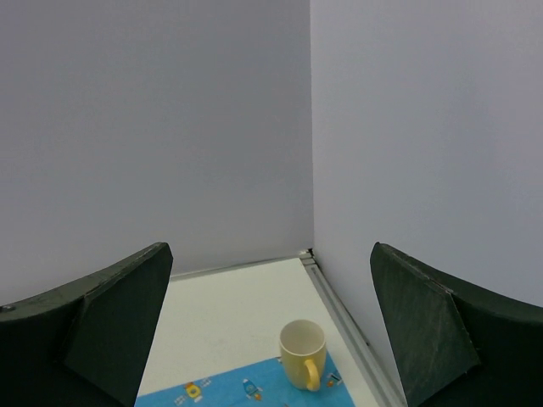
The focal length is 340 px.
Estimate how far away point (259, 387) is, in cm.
59.2
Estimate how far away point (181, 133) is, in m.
0.775
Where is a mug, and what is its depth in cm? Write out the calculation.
Pixel: (302, 341)
Endpoints: (303, 320), (303, 388)
Size in the image = 388 − 320 = 68 px
Actual size ≈ 11.2 cm
Distance = focal length × actual size / size in the image = 340 × 11.2 / 68 = 56.0 cm
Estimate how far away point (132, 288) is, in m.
0.110
